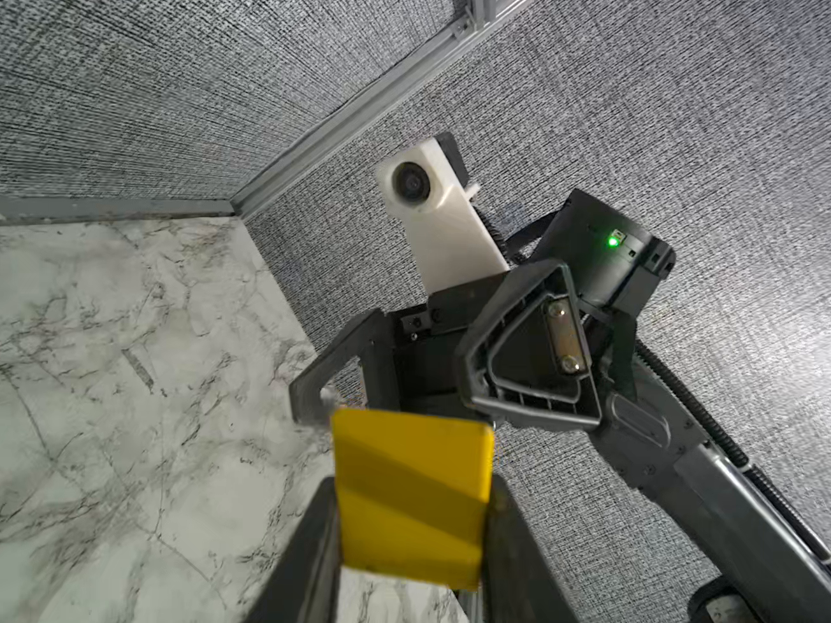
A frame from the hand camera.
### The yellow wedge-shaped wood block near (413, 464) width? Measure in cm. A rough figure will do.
3

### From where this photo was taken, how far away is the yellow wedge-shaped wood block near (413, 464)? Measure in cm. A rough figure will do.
8

